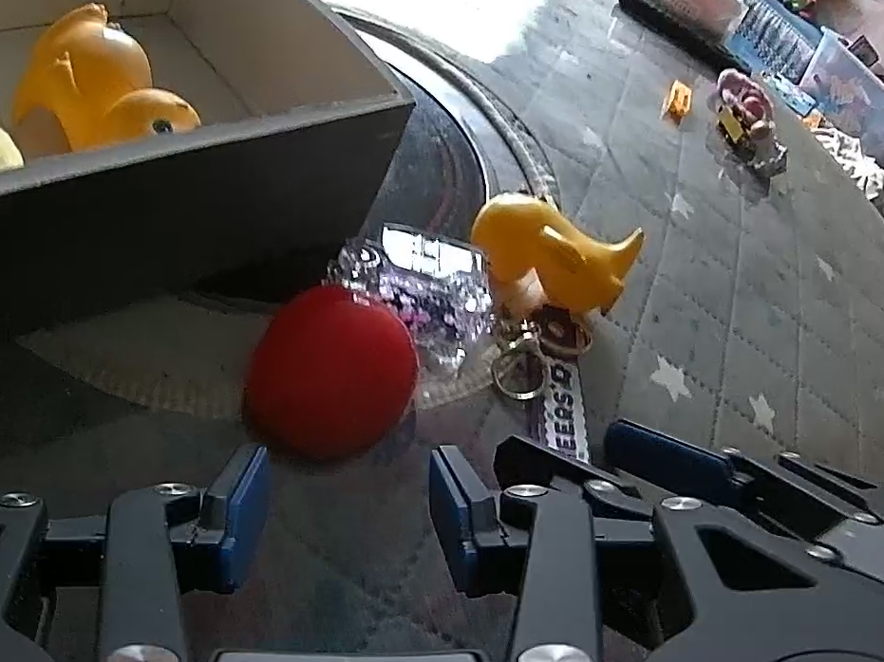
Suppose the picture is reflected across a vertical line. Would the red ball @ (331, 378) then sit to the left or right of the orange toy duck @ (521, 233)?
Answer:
right
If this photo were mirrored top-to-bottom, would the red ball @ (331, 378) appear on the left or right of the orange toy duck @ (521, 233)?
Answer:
left
